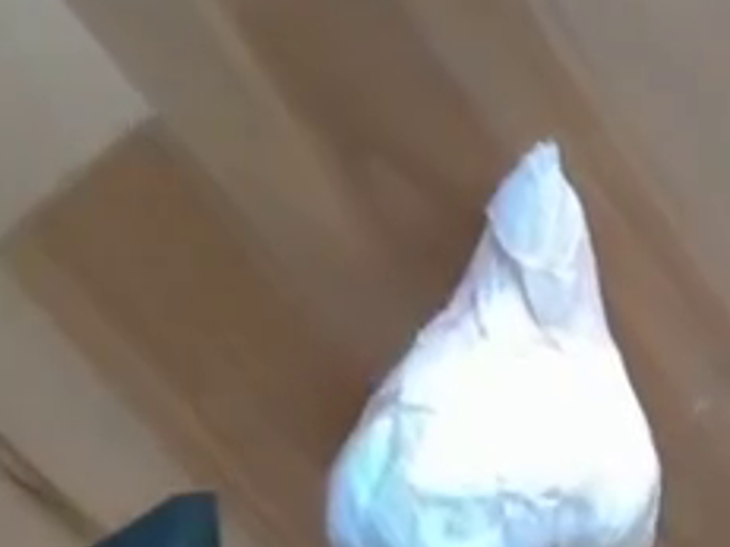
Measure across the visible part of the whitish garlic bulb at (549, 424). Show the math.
Physical size: about 3.8 cm
Edge pixels: (414, 342), (663, 493)
Size in the image = sqrt((663 - 414)^2 + (493 - 342)^2) = 291 px
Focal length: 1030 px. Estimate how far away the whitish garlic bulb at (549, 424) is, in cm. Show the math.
Distance from the camera = focal length * physical size / size in the image = 1030 * 3.8 / 291 = 13.5 cm
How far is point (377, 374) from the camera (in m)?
0.159
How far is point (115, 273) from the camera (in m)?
0.152
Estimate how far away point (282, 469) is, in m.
0.162
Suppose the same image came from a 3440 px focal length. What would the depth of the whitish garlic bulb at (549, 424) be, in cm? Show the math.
Distance from the camera = focal length * physical size / size in the image = 3440 * 3.8 / 291 = 44.9 cm
